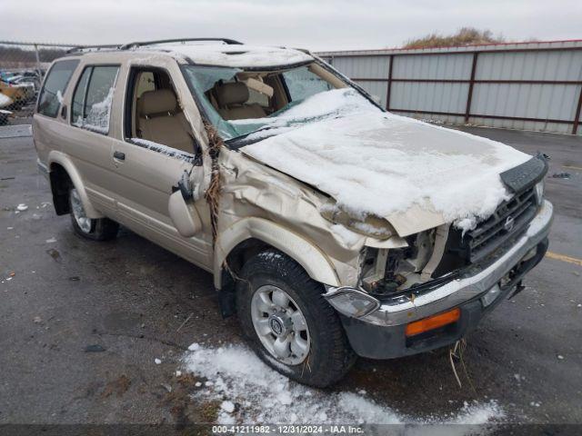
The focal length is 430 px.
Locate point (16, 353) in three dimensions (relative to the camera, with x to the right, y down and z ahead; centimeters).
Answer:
(-185, 92, 292)

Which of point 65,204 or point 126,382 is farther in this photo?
point 65,204

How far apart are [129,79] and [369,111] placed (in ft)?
6.47

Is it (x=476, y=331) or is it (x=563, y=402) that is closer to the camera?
(x=563, y=402)

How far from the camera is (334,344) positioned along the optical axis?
2275 millimetres

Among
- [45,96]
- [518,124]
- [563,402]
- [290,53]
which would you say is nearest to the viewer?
[563,402]

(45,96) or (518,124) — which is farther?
(518,124)

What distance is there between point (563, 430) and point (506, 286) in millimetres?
779

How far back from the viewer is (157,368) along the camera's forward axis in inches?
109

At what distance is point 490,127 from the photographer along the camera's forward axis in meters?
15.0

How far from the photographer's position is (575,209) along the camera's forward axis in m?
5.75

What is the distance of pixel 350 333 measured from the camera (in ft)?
7.09

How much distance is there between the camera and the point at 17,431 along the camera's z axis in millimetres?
2301

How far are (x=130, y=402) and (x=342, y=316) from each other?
53.1 inches

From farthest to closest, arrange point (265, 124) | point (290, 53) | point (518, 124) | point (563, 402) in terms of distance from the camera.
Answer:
point (518, 124), point (290, 53), point (265, 124), point (563, 402)

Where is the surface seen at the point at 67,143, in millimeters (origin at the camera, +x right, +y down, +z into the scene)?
(-2180, -724, 4238)

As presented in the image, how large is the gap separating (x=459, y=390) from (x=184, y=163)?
2.25 m

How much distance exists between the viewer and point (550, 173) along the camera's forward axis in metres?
7.86

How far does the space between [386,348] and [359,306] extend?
0.28m

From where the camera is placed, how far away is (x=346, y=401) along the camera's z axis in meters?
2.48

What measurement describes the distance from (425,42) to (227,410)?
30.3m

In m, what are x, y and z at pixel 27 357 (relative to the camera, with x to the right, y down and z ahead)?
(-1.75, 0.93, 2.89)

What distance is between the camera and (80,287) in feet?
12.5
